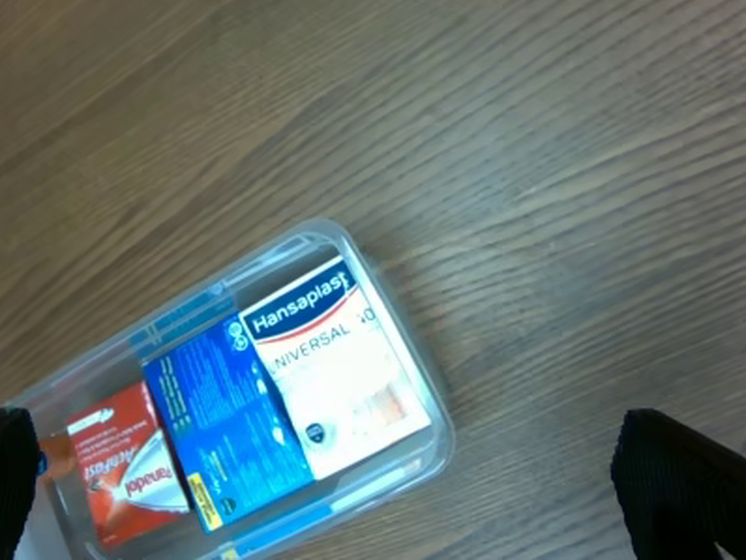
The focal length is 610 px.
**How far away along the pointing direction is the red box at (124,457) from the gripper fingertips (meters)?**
around 0.222 m

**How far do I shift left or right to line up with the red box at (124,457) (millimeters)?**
127 mm left

